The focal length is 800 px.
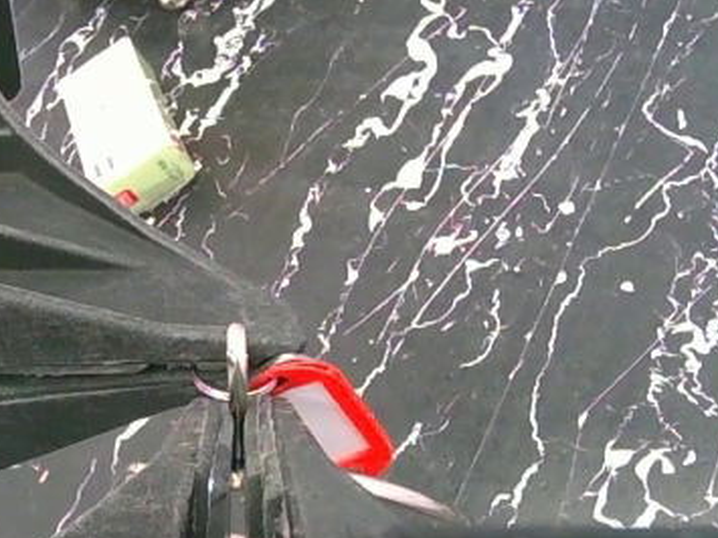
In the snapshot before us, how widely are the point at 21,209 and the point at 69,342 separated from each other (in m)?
0.044

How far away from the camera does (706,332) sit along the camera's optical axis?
32.4 centimetres

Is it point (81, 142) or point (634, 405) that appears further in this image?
point (81, 142)

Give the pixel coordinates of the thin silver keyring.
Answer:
[239, 363]

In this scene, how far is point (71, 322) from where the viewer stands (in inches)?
5.34

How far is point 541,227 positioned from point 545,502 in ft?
0.412

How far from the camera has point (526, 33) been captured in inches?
17.23

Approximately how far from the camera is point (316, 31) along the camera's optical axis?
0.495 m

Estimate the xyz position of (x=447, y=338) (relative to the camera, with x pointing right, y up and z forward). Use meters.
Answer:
(0.038, -0.031, 0.356)

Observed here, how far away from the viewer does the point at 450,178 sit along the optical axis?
0.403 meters

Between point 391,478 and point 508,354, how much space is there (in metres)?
0.072

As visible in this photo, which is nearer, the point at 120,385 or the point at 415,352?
the point at 120,385

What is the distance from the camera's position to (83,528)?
8.2 centimetres

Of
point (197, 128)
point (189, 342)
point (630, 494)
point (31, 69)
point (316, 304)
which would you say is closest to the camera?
point (189, 342)

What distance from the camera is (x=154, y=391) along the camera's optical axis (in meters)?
0.149

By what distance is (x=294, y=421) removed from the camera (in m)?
0.128

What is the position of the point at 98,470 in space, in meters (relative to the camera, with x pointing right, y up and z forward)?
(-0.129, -0.100, 0.377)

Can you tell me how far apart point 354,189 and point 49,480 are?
217mm

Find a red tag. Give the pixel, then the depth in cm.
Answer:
[324,411], 15.7 cm
